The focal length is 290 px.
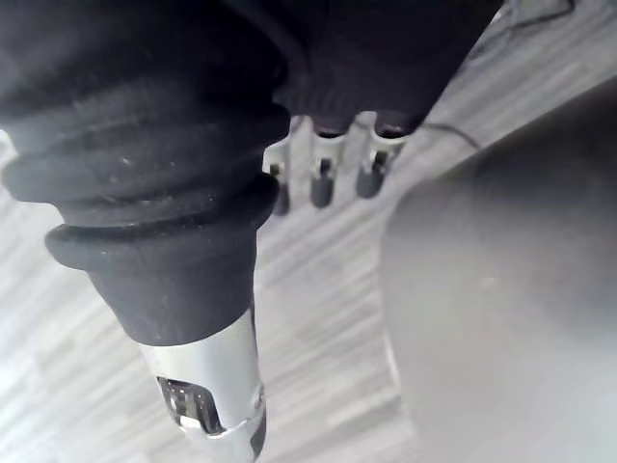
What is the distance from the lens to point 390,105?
99 mm

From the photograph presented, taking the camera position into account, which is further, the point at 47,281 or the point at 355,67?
the point at 47,281

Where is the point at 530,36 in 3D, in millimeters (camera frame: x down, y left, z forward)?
(-381, -420, 523)

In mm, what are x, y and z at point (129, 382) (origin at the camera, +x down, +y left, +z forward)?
(339, 420, 712)

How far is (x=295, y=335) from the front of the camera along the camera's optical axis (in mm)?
577

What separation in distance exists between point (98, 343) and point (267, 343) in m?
0.49

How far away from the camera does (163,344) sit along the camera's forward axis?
0.207ft

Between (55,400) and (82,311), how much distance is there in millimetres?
278

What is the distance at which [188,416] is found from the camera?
0.221ft

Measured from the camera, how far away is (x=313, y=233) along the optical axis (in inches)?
22.74

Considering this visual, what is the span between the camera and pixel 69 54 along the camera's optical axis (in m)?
0.04

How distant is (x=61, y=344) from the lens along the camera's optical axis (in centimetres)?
80.4

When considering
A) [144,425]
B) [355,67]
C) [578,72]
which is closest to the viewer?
[355,67]

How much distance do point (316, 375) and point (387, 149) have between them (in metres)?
0.51

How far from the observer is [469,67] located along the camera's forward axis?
0.55m

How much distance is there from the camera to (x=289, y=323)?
0.58 meters

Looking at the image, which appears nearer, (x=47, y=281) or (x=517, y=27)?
(x=517, y=27)

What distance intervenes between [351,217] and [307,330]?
23.5 centimetres

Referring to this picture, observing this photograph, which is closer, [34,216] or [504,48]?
[504,48]

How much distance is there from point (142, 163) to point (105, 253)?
0.02m

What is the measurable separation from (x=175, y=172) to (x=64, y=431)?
3.624 ft

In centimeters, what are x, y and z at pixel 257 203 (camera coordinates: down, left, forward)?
(-0.9, 1.0, 6.5)

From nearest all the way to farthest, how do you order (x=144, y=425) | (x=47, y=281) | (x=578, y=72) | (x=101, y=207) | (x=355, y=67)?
(x=101, y=207), (x=355, y=67), (x=578, y=72), (x=144, y=425), (x=47, y=281)
